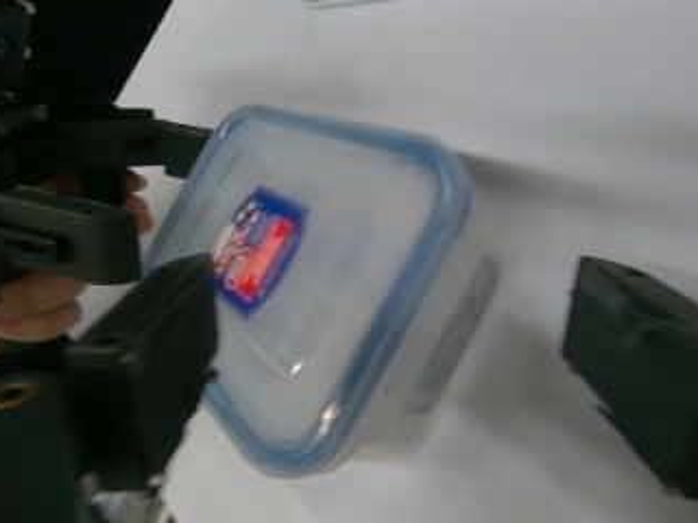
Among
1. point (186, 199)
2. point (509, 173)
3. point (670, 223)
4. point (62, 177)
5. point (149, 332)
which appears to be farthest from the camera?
point (62, 177)

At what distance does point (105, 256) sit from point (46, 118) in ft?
0.376

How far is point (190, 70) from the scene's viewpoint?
363mm

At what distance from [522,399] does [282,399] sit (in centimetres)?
6.6

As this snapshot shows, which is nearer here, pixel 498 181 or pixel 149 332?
pixel 149 332

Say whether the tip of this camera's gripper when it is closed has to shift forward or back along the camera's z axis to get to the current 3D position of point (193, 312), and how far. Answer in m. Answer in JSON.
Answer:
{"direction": "back", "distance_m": 0.034}

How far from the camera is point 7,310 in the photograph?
185mm

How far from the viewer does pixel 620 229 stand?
0.427ft

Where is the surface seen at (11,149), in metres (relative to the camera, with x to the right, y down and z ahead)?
(-0.134, -0.045, 0.186)

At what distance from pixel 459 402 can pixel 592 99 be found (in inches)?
4.05

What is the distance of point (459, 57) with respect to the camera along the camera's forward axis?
0.191 meters

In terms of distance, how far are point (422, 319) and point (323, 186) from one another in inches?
1.96

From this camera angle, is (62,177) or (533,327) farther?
(62,177)

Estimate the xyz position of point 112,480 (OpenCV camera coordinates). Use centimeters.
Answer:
(-3.1, 2.9, 6.1)

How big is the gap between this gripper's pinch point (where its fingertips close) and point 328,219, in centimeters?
2.8

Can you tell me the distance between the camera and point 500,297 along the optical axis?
0.475 ft

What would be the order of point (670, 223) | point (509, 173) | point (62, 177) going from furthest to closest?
point (62, 177), point (509, 173), point (670, 223)

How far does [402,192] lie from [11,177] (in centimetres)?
14.0

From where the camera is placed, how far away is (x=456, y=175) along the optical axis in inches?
4.32

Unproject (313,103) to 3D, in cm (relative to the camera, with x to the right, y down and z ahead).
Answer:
(-1.9, -8.2, 24.4)

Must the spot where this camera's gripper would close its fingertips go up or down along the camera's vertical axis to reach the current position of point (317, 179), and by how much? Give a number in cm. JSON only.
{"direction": "up", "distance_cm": 3.0}

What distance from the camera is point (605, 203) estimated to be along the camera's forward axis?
0.135m

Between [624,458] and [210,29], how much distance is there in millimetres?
384

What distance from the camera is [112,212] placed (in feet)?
0.426

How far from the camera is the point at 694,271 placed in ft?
0.381

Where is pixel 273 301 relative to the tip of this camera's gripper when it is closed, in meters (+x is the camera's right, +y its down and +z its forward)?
(-0.028, 0.005, 0.017)

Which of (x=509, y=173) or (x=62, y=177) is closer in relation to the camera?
(x=509, y=173)
